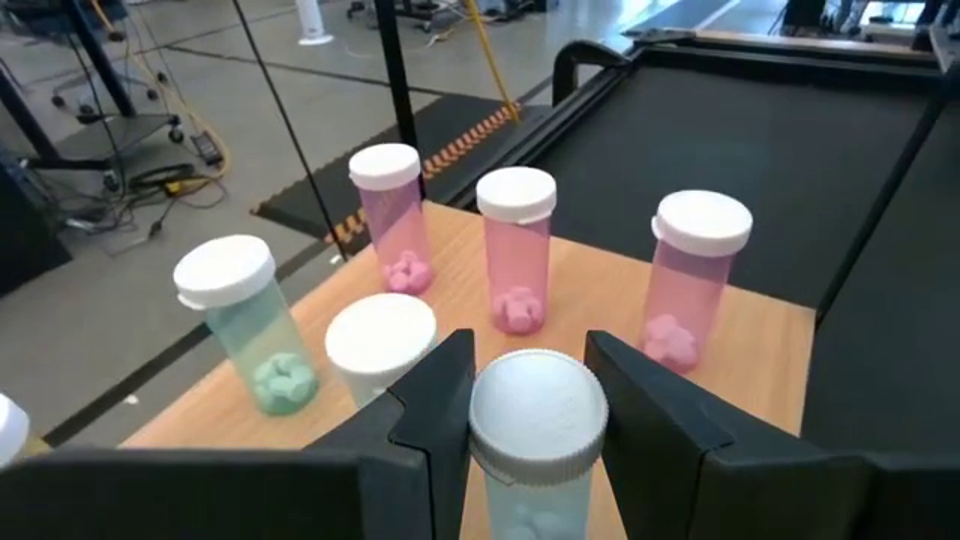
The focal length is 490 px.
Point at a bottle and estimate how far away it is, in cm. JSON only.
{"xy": [536, 428], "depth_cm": 8.3}
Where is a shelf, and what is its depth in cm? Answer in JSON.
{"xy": [758, 338], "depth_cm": 18.5}
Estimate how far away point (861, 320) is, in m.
0.25
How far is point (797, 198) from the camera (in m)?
0.34
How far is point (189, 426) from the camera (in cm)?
16.8
